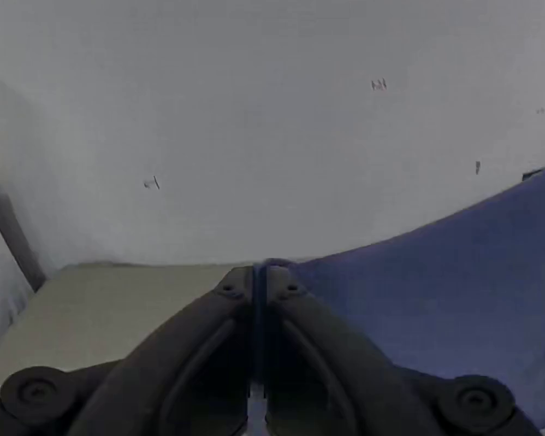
Give me the depth of point <367, 148>. Measure in centimeters.

77.8 cm

Distance of point <156, 310> from the lens in centimeters?

78.6 cm

From where this photo was taken, how far away is point <76, 104> in centimeters?

69.9 cm

So how far away from us is point <374, 199> in this picture in centimeters?

86.0 cm

Tell me the distance from the viewpoint to point <152, 39>. Measure in centimeters.

61.6 cm

Guess how far point <439, 153> is from the lens. Measure in centimeters.

79.1 cm

